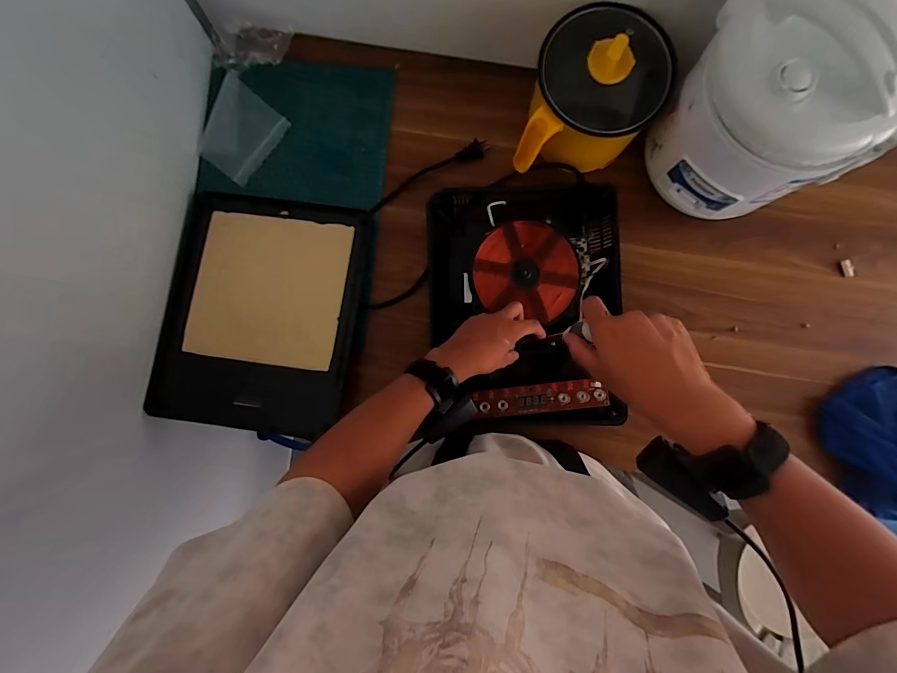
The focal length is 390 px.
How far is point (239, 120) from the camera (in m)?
0.607
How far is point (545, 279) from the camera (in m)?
0.540
